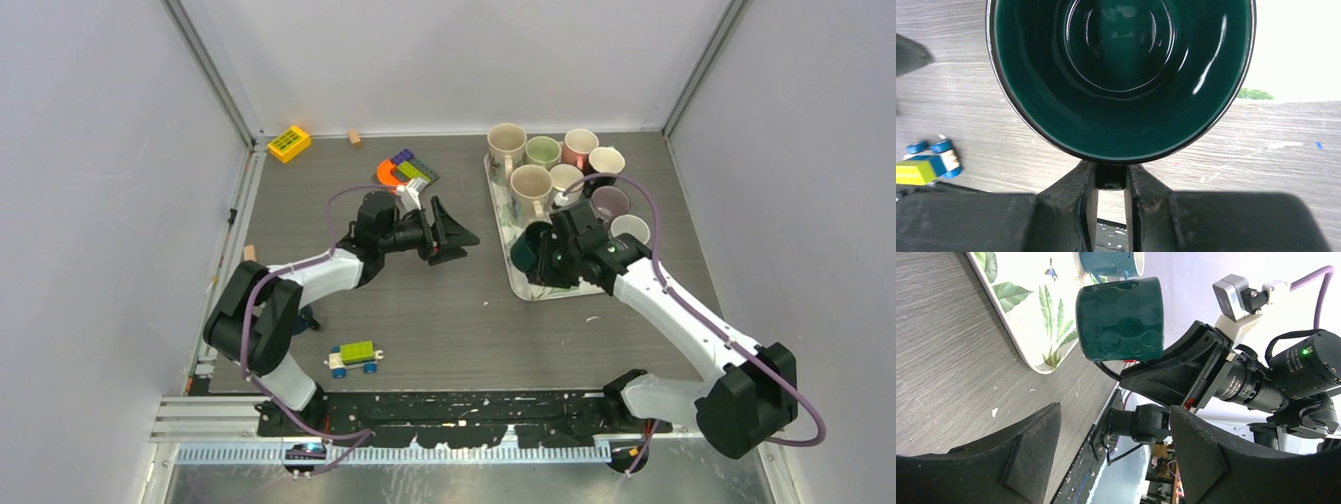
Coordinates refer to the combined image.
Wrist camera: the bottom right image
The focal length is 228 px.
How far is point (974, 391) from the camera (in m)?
0.23
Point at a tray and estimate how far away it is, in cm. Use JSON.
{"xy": [1027, 304], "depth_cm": 28.8}
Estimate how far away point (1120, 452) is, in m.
0.63
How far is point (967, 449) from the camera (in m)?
0.07
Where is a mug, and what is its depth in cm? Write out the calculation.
Location: (1120, 320)
Edges: (1076, 325), (1163, 317)
Span in the image = √((1163 - 1076)² + (325 - 317)²) = 87 px
True span ≈ 8.3 cm
Distance from the camera = focal length × true span / span in the image = 228 × 8.3 / 87 = 21.8 cm
